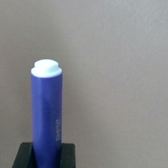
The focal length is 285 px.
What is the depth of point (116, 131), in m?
0.381
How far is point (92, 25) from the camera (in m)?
0.365
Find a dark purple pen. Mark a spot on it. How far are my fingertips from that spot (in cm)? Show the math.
Where the fingertips would meet: pixel (46, 161), depth ≈ 16.4 cm
Dark purple pen: pixel (46, 117), depth ≈ 14.0 cm
Ahead = object depth - fingertip depth = 14.0 - 16.4 = -2.4 cm
Right of the fingertips ≈ 0.1 cm
Down from the fingertips ≈ -3.1 cm
Total distance = √(ahead² + right² + down²) = √((-2.4)² + 0.1² + (-3.1)²) = 3.9 cm
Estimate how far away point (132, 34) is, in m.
0.362
